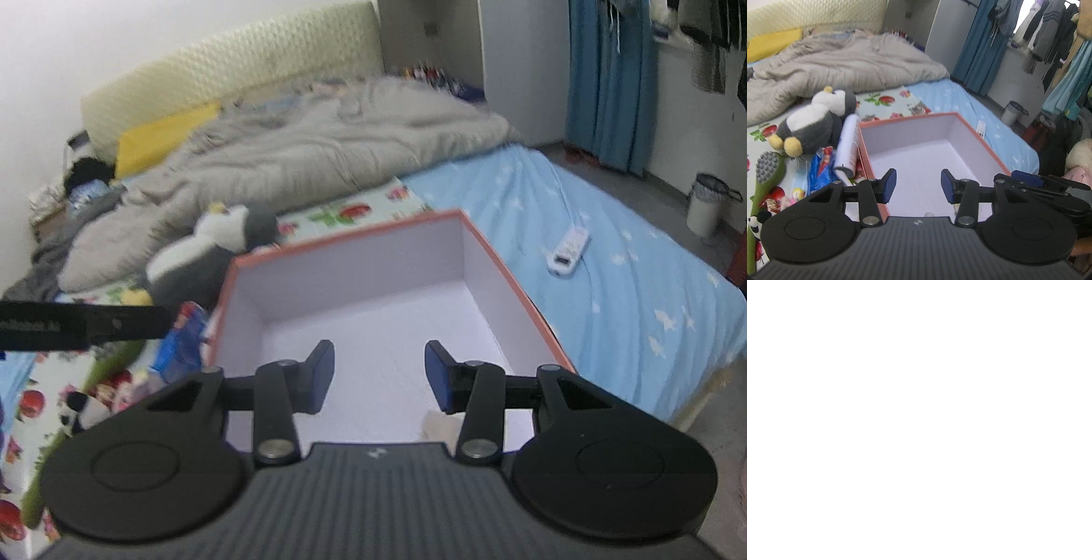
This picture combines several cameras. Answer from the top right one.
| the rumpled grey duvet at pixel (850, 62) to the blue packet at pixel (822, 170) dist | 53.9 cm. |
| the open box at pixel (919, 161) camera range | 47.3 cm. |
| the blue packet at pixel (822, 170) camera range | 29.0 cm. |
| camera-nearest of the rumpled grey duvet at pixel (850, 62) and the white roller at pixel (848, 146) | The white roller. |
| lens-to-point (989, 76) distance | 206.9 cm. |
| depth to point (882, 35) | 104.7 cm. |
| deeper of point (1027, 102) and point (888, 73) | Point (1027, 102). |
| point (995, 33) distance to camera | 145.1 cm. |
